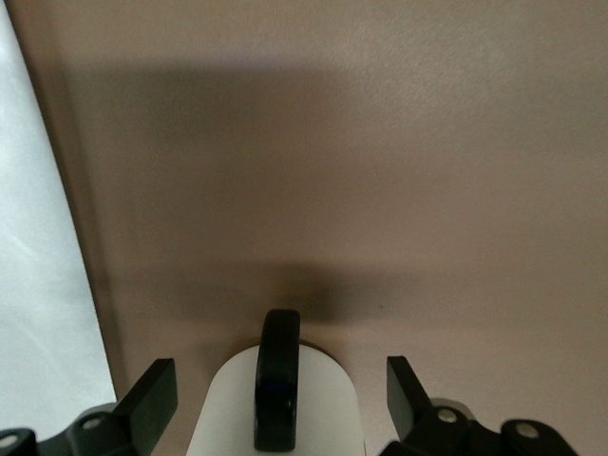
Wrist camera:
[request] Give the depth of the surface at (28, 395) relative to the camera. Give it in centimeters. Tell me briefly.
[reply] Estimated at 22.0 cm.
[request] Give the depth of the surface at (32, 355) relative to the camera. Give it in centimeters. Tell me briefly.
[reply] Estimated at 21.0 cm.
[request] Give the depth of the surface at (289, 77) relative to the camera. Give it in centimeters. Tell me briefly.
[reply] Estimated at 15.8 cm.
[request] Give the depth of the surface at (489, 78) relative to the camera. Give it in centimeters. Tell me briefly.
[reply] Estimated at 15.7 cm.
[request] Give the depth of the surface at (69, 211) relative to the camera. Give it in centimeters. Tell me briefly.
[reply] Estimated at 17.9 cm.
